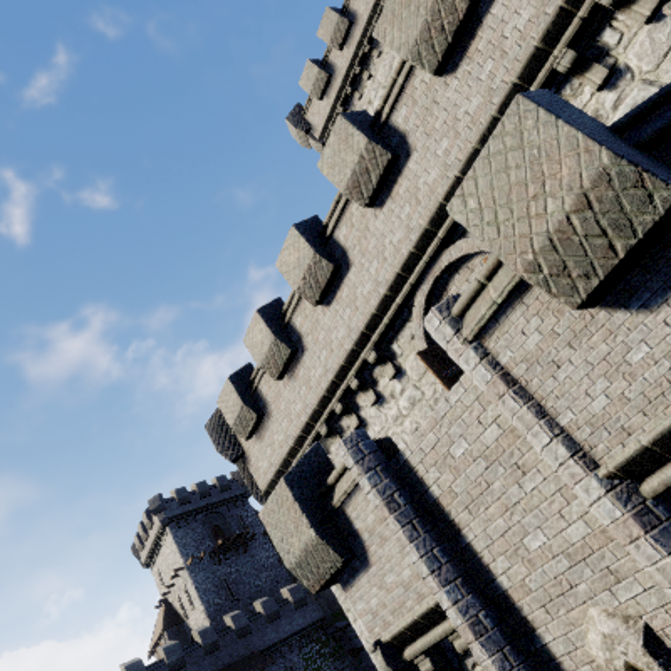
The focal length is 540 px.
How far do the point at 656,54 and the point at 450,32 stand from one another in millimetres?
3494

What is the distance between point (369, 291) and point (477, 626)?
772cm

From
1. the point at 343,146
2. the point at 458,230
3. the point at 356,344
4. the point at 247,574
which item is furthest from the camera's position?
the point at 247,574

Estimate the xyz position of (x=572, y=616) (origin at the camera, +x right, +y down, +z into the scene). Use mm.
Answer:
(2914, 3510, 6878)

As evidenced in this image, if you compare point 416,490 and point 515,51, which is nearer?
point 416,490

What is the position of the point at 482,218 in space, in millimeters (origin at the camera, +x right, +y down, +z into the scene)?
(1550, -1242, 6055)

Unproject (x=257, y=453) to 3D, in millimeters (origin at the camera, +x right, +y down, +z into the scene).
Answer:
(-2670, 4002, 17693)

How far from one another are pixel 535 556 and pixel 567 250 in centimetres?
405

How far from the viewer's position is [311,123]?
29954 millimetres

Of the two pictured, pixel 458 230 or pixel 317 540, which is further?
pixel 458 230

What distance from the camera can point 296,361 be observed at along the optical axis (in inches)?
614

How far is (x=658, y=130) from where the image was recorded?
18.8 ft

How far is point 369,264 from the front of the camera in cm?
1305

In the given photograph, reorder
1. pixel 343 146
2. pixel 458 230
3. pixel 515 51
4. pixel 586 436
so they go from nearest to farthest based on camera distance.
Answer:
pixel 586 436 → pixel 515 51 → pixel 458 230 → pixel 343 146

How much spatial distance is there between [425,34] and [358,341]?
665 centimetres

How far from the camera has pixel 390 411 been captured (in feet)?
44.5

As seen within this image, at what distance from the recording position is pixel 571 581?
22.5 feet

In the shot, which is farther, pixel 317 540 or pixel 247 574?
pixel 247 574

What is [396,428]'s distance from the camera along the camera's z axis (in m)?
13.4

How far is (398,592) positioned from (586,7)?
970 cm

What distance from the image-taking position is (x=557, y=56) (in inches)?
376

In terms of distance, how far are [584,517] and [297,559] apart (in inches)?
197

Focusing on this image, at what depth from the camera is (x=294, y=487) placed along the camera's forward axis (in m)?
9.56
